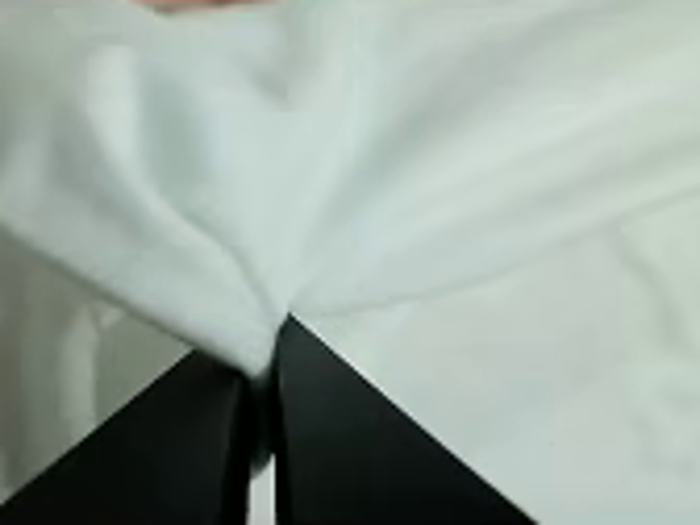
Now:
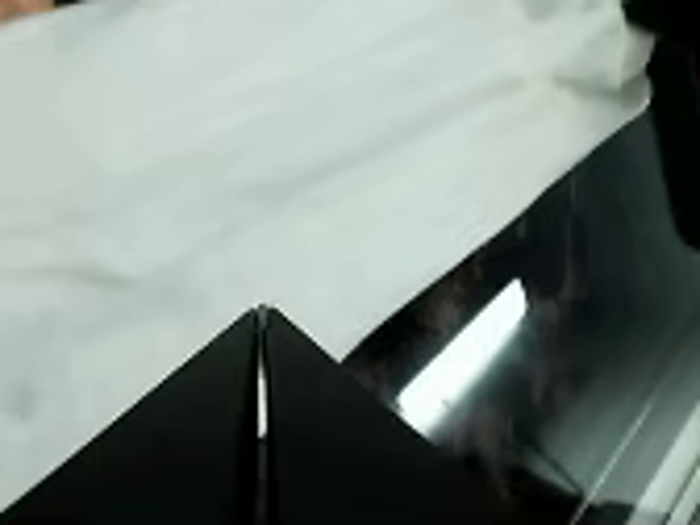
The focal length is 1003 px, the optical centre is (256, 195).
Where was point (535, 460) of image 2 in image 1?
out of view
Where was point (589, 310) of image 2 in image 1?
out of view
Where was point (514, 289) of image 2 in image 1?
out of view
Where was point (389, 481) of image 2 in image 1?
on the gripper
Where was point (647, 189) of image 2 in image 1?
out of view
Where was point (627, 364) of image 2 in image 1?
out of view
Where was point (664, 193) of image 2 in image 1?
out of view
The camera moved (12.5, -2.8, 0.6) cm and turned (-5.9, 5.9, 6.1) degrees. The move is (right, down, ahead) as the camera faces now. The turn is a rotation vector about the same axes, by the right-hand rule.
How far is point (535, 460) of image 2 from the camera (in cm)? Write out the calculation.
In image 1: out of view, so can't triangulate
Estimated depth ≈ 65.6 cm
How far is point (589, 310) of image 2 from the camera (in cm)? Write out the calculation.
In image 1: out of view, so can't triangulate
Estimated depth ≈ 71.6 cm
